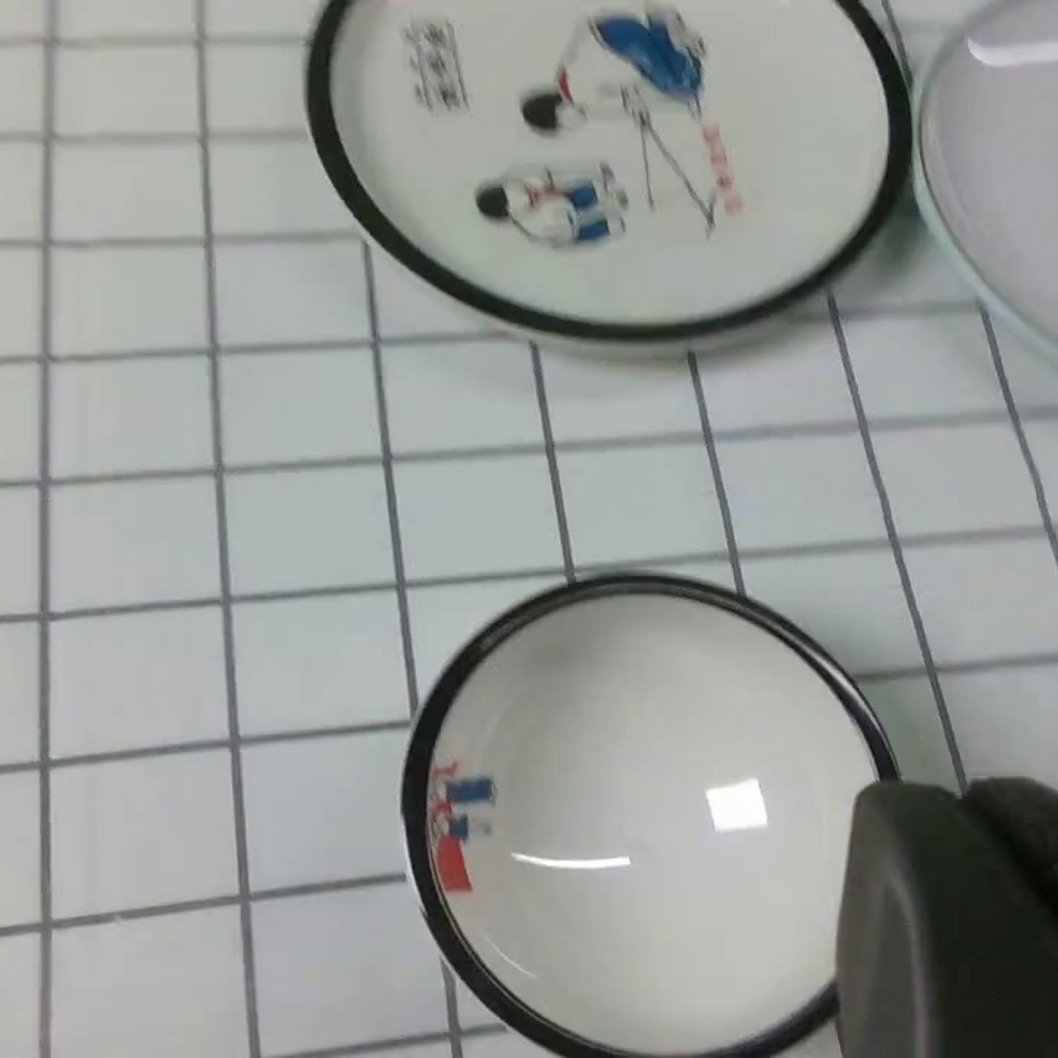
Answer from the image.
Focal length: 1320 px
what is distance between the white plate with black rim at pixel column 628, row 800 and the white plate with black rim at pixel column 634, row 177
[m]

roughly 0.19 m

